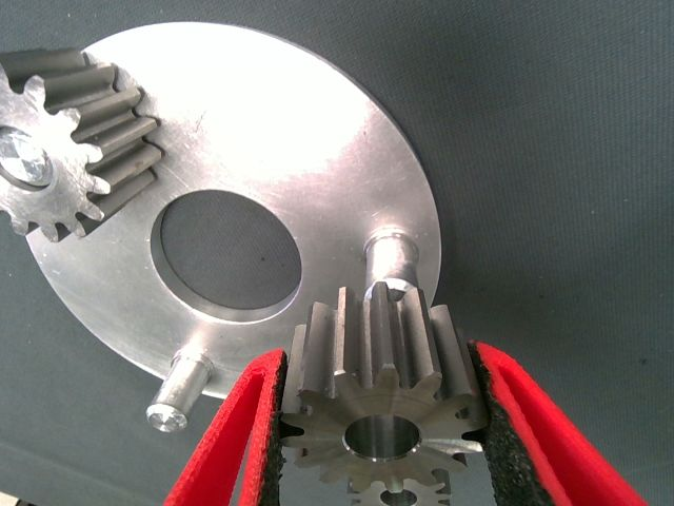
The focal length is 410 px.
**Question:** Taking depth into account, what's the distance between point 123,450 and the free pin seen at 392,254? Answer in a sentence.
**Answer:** I get 0.198 metres.

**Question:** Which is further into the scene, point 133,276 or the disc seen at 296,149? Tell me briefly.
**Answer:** Looks like point 133,276.

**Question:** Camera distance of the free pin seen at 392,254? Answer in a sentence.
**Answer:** It's 0.116 metres away.

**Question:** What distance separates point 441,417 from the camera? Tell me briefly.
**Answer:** Around 0.077 metres.

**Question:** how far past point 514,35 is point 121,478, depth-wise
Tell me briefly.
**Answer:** About 0.134 metres.

